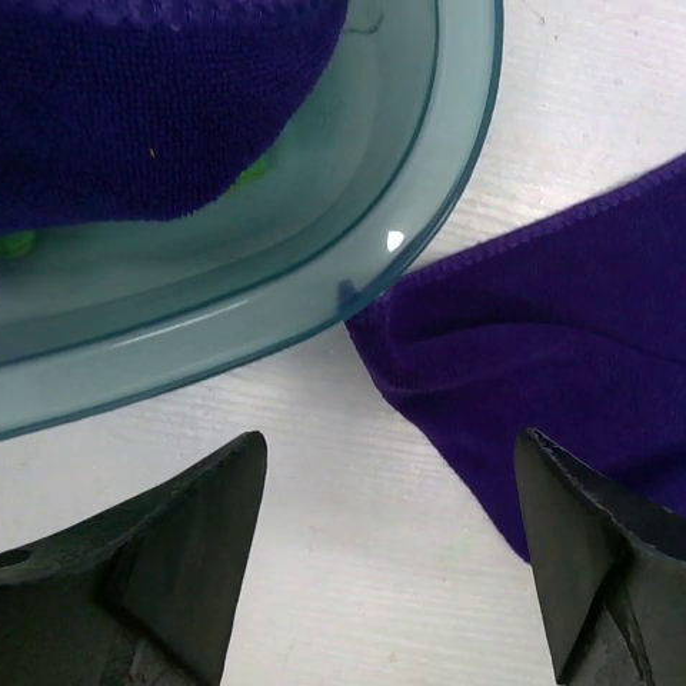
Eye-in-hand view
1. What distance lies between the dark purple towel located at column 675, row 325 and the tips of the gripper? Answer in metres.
0.134 metres
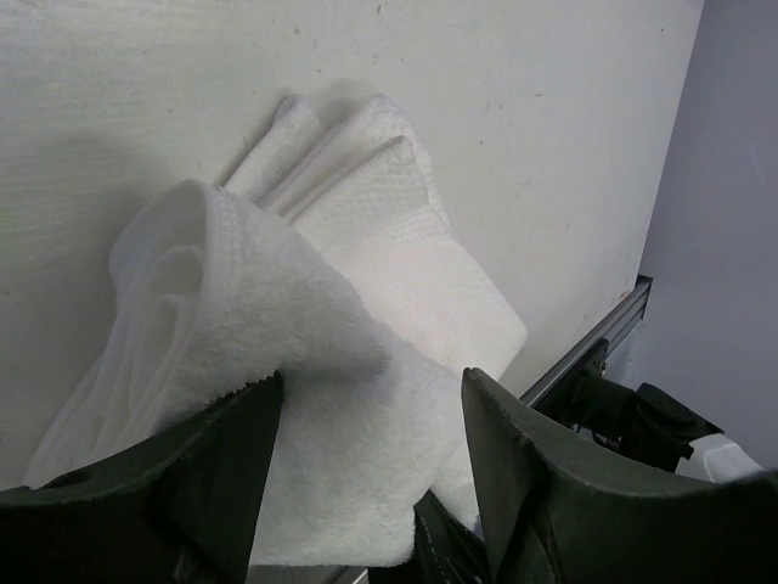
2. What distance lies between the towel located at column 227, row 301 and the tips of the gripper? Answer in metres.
0.052 metres
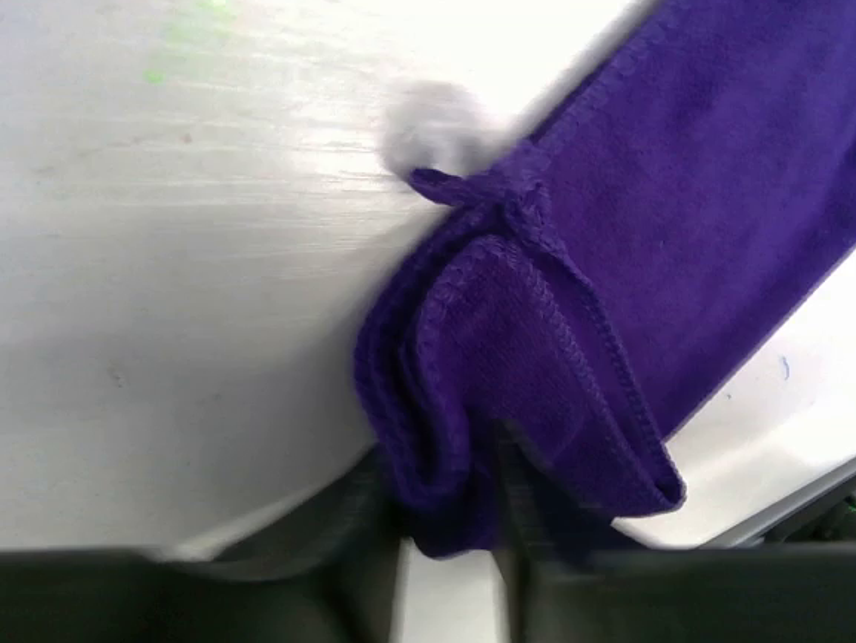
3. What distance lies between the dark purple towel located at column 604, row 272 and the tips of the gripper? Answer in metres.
0.057 metres
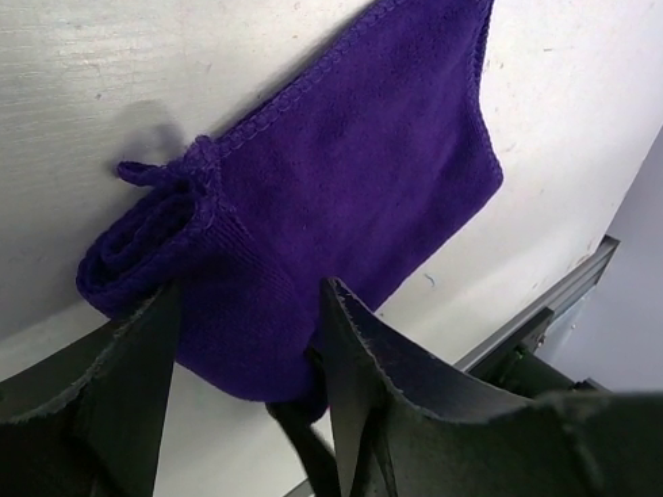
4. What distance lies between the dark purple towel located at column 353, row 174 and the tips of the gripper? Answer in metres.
0.070 metres
